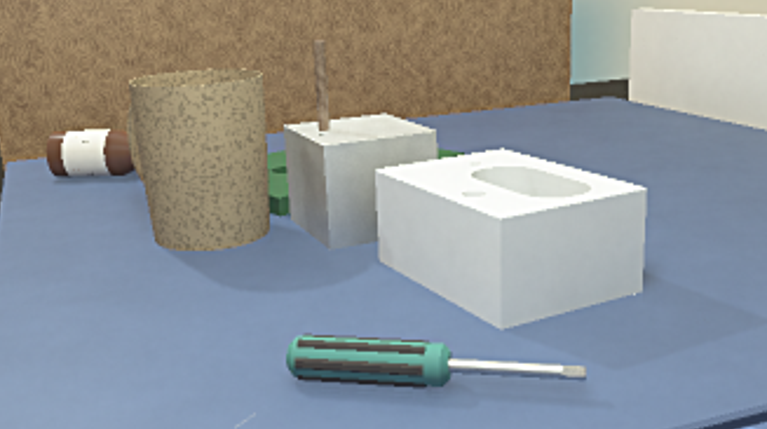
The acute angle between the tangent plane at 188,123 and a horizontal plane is 89 degrees.
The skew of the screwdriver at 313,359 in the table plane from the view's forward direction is 76 degrees.
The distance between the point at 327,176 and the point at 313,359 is 20.3 cm.
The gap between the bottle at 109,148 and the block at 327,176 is 21.3 cm.
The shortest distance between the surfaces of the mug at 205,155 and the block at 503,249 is 9.8 cm.
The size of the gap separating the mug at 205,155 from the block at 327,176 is 1.6 cm.
